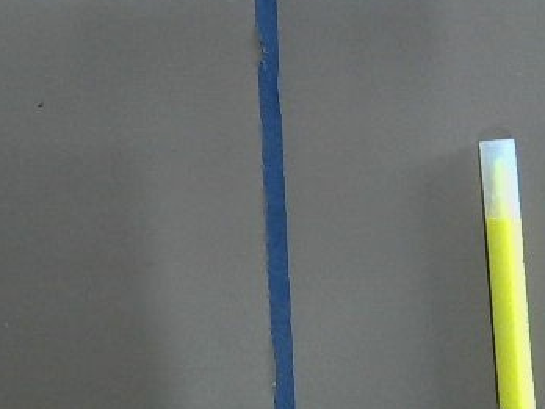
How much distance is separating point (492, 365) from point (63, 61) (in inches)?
9.87

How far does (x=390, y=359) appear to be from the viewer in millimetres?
355

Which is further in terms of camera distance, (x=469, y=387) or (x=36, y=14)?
(x=469, y=387)

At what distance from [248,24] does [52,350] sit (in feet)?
0.600

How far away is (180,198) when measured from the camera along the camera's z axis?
0.344 m

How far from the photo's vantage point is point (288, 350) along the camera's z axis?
0.353 meters

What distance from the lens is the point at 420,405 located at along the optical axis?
358 millimetres

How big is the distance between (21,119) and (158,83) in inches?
2.69

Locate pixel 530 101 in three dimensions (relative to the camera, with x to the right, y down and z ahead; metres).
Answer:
(0.120, -0.048, 0.345)

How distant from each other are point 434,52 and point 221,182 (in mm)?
117

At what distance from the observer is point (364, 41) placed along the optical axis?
339 mm

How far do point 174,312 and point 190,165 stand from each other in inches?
2.82

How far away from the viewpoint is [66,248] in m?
0.344

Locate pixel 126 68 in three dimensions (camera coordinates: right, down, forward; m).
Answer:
(-0.069, -0.064, 0.336)

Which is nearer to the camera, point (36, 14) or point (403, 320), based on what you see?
point (36, 14)

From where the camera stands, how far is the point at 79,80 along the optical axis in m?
0.336

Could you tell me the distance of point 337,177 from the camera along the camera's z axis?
0.346m

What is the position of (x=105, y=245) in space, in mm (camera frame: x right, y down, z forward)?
(-80, 20, 345)

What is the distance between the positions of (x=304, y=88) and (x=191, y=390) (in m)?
0.155

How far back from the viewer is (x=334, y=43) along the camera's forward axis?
339 millimetres
